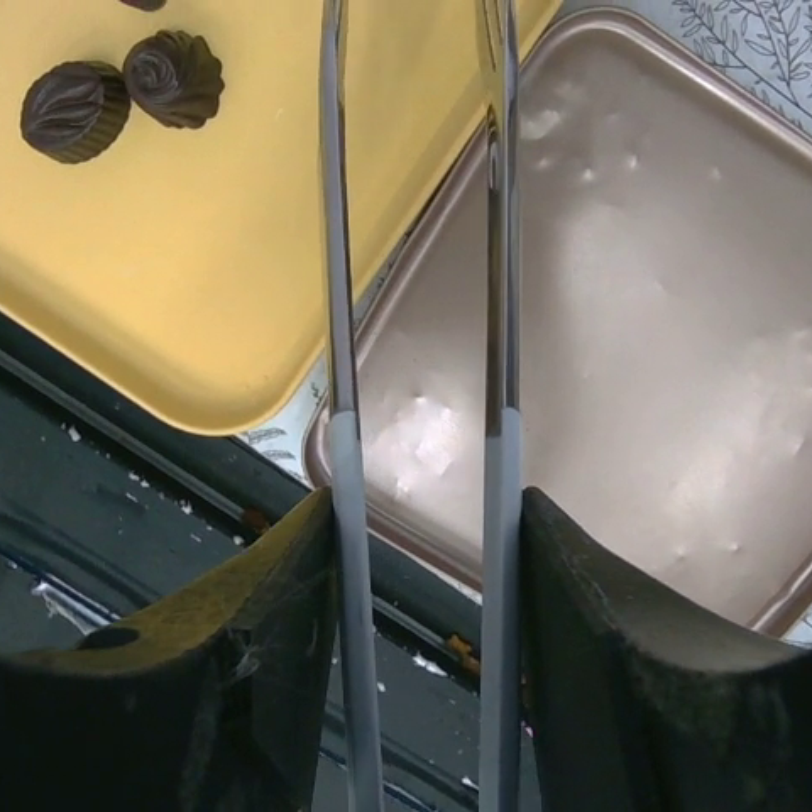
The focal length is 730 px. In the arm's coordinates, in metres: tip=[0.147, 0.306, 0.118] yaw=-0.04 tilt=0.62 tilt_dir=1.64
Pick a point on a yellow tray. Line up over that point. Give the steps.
Yellow tray: pixel (142, 252)
Where the gripper would land: (455, 385)
Offset right in the image ≈ -0.107 m
Offset up in the image ≈ 0.047 m
Image right, in the arm's axes = (cos(yaw), sin(yaw)) = (cos(-0.04), sin(-0.04)) = (0.999, -0.040)
Image up, in the arm's axes = (-sin(yaw), cos(yaw)) = (0.040, 0.999)
Move = offset right · image right + offset up · image up = -0.107 · (0.999, -0.040) + 0.047 · (0.040, 0.999) = (-0.105, 0.051) m
Target = tip + move = (0.147, 0.306) + (-0.105, 0.051) = (0.042, 0.357) m
Length of the move = √((-0.105)² + 0.051²) = 0.117 m
Lined up before moving (within 0.02 m)? 0.117 ≥ 0.02, so no
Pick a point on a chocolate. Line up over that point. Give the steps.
Chocolate: pixel (78, 100)
Where the gripper would land: (455, 385)
Offset right in the image ≈ -0.115 m
Offset up in the image ≈ 0.093 m
Image right, in the arm's axes = (cos(yaw), sin(yaw)) = (cos(-0.04), sin(-0.04)) = (0.999, -0.040)
Image up, in the arm's axes = (-sin(yaw), cos(yaw)) = (0.040, 0.999)
Move = offset right · image right + offset up · image up = -0.115 · (0.999, -0.040) + 0.093 · (0.040, 0.999) = (-0.111, 0.098) m
Target = tip + move = (0.147, 0.306) + (-0.111, 0.098) = (0.036, 0.404) m
Length of the move = √((-0.111)² + 0.098²) = 0.148 m
Lined up before moving (within 0.02 m)? 0.148 ≥ 0.02, so no
